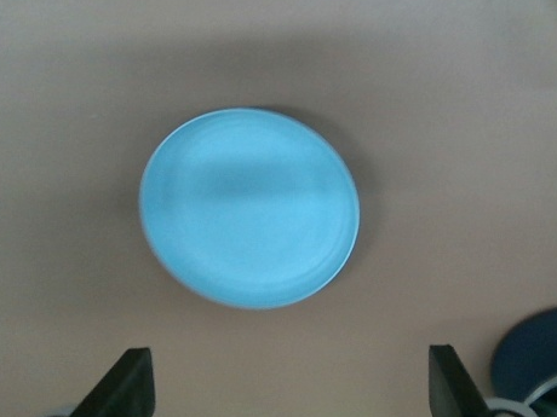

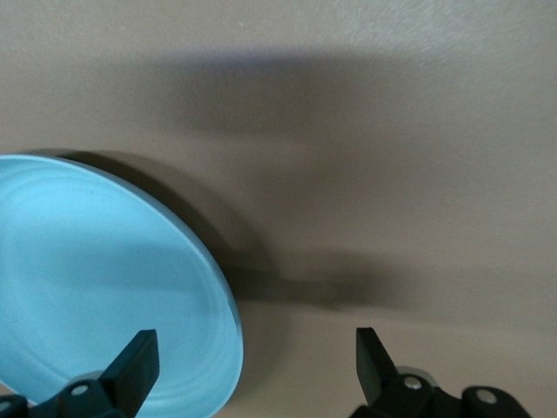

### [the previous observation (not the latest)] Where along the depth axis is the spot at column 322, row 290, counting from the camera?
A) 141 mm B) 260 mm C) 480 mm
C

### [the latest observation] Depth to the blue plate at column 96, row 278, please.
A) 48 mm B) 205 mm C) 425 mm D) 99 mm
B

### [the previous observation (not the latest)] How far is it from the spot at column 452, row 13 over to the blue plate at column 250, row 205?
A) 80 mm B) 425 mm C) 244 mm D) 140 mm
C

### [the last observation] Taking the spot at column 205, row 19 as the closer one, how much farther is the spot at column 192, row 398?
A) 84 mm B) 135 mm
A

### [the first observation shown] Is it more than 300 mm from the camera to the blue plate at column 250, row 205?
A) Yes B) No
A

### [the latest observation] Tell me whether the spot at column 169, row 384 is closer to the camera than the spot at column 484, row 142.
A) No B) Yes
A

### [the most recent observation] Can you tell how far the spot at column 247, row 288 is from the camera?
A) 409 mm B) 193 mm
B

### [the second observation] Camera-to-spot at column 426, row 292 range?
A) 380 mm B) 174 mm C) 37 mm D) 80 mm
B

